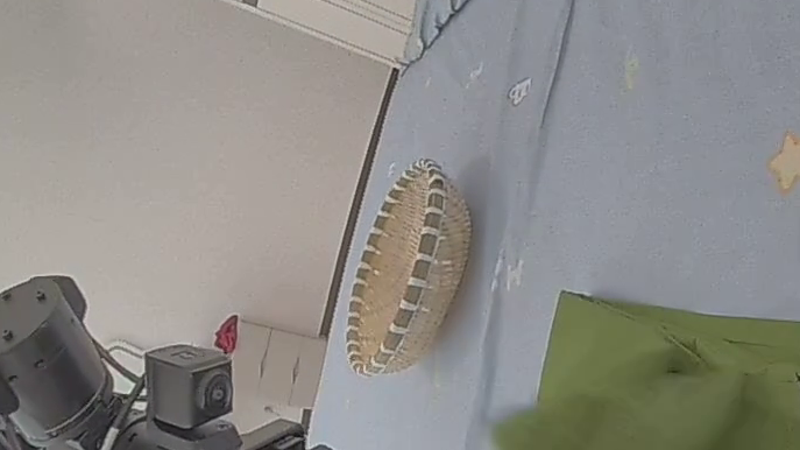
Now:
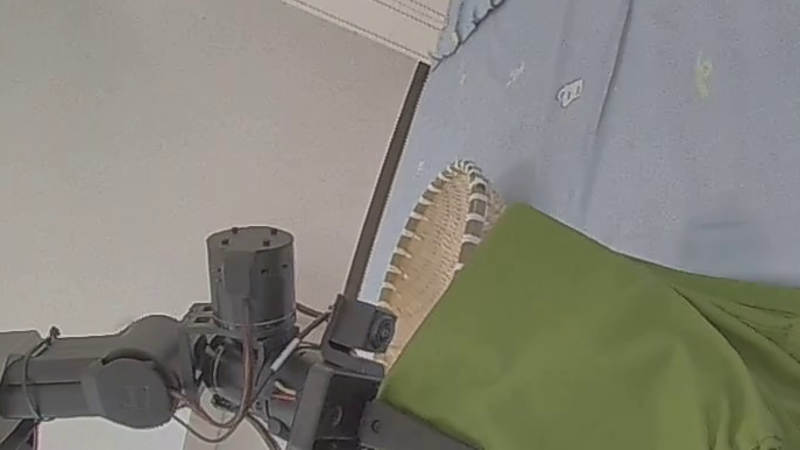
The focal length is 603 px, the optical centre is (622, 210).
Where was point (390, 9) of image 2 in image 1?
[359, 17]
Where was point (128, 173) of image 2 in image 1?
[109, 190]
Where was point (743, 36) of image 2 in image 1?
[664, 32]
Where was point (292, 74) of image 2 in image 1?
[268, 84]
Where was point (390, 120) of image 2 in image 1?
[366, 124]
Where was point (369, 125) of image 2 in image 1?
[346, 132]
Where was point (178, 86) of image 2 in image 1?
[155, 102]
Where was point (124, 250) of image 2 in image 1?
[108, 266]
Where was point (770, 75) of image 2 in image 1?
[685, 66]
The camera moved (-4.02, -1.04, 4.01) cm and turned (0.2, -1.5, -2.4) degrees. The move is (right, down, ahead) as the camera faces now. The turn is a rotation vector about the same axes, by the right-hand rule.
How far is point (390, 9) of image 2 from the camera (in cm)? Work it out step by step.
Same point in image 1: (359, 17)
Lens distortion: too large to triangulate
Depth: about 221.4 cm
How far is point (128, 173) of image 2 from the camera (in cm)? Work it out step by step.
Same point in image 1: (109, 190)
Lens distortion: too large to triangulate
Depth: about 263.7 cm
